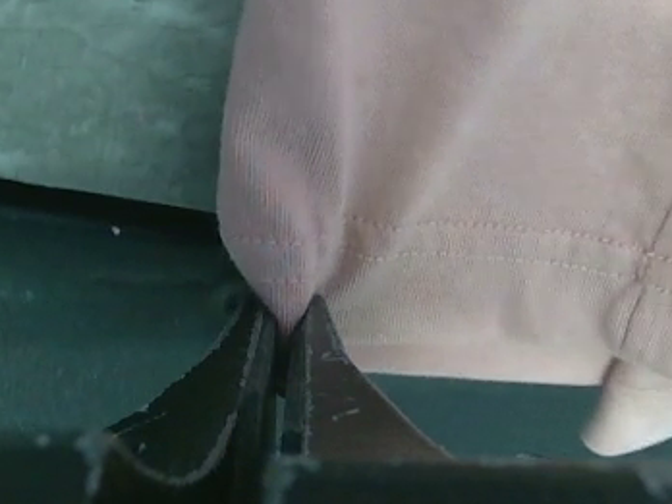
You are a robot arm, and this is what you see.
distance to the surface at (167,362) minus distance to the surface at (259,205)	4 centimetres.
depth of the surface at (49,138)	12 centimetres.
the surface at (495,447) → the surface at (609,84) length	13 centimetres.
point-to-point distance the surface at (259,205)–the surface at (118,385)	6 centimetres.
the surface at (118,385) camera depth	16 centimetres.
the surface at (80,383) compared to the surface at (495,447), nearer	The surface at (80,383).
